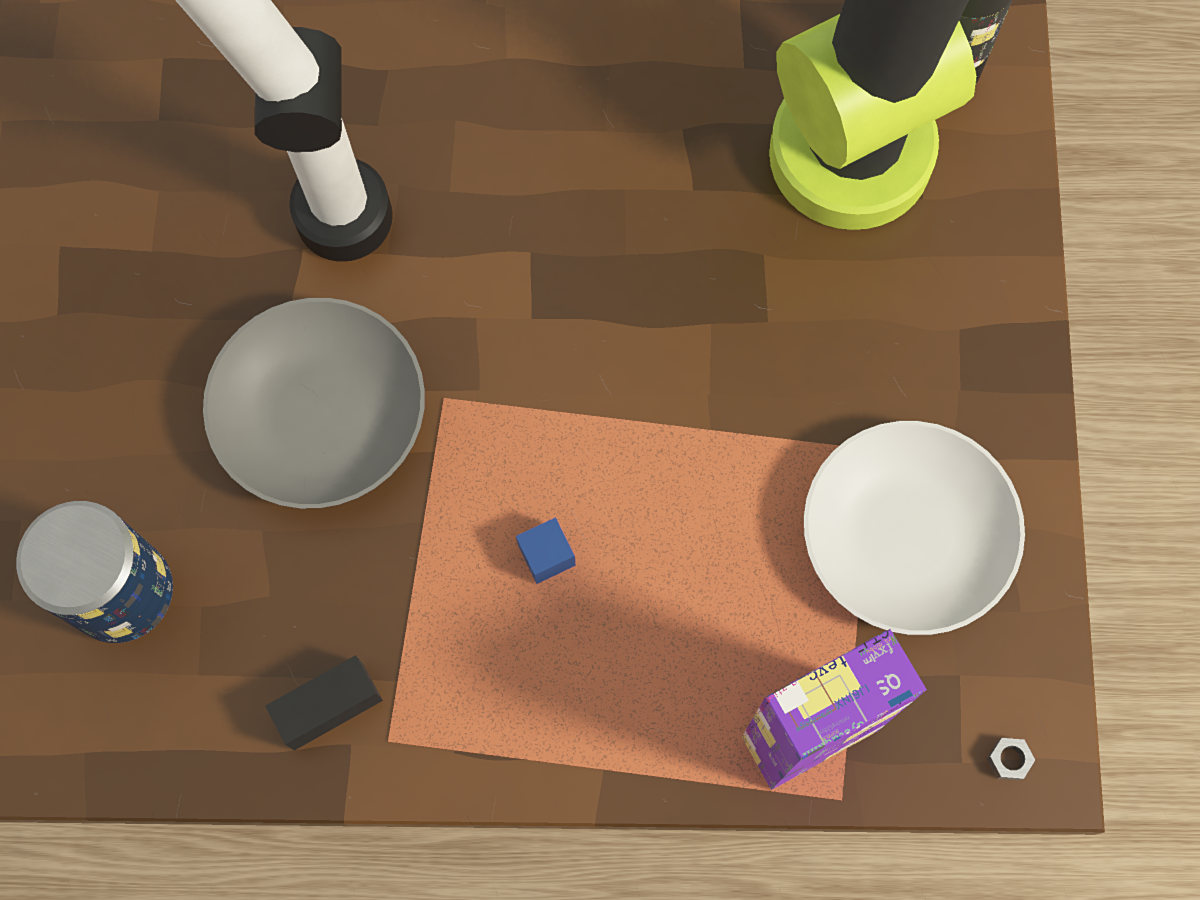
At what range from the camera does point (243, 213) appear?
1261 mm

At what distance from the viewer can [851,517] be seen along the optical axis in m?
1.19

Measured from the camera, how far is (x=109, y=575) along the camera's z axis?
107.1 centimetres

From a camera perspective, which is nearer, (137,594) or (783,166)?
(137,594)

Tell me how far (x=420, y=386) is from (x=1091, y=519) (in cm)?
114.4

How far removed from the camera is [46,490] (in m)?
1.20

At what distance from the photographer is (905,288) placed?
124.0 centimetres

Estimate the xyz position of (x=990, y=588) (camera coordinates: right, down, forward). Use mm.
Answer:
(264, 94, 1154)

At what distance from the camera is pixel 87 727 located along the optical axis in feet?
3.79

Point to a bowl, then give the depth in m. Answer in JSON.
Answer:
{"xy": [914, 527], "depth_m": 1.184}

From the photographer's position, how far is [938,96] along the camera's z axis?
1.12 metres

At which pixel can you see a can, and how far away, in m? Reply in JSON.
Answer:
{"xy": [94, 572], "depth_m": 1.072}

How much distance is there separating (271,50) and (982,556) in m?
0.58

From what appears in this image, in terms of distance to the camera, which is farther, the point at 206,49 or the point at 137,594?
the point at 206,49

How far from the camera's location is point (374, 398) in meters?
1.22

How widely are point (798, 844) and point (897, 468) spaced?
885 mm

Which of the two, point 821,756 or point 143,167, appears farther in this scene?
point 143,167

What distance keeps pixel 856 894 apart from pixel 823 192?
100.7 centimetres

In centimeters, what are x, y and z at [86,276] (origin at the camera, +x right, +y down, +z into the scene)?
(-37.6, -12.7, 124.8)
